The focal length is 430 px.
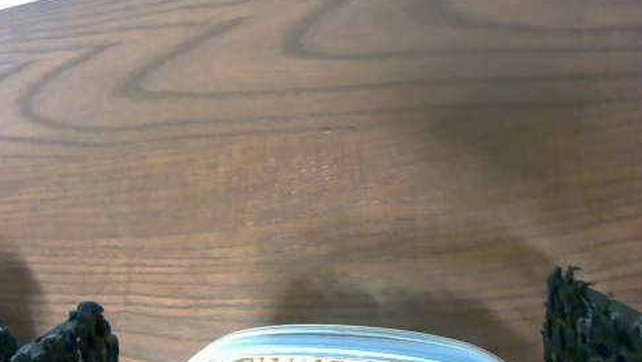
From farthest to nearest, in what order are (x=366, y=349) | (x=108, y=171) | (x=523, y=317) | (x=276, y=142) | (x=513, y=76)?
(x=108, y=171)
(x=276, y=142)
(x=513, y=76)
(x=523, y=317)
(x=366, y=349)

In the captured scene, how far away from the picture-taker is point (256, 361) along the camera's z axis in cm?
19.2

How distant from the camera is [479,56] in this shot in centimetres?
26.2

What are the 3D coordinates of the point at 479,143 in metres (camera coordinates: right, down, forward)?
(0.091, -0.021, 0.249)

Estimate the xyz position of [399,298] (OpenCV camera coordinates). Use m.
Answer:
(0.043, 0.065, 0.240)

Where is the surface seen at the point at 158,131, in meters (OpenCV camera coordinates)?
(-0.119, -0.036, 0.314)

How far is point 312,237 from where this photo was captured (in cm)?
26.2

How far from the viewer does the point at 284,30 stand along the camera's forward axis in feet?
1.002

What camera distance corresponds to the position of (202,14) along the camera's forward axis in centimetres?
33.1

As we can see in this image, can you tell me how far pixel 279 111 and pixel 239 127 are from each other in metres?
0.030

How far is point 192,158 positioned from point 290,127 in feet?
0.240

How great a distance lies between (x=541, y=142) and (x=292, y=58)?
0.165 metres

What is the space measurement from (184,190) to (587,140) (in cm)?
24.6

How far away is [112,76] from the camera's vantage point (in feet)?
1.117

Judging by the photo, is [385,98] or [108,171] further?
[108,171]

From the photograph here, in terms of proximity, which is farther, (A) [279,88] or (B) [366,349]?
(A) [279,88]

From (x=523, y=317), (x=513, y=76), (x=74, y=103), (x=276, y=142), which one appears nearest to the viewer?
(x=523, y=317)

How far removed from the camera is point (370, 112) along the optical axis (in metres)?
0.272

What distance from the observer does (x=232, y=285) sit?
0.881 feet

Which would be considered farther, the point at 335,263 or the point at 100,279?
the point at 100,279

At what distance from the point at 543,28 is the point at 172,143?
25.1 centimetres

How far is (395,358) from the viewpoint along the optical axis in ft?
0.560

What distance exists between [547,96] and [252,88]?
0.606 ft
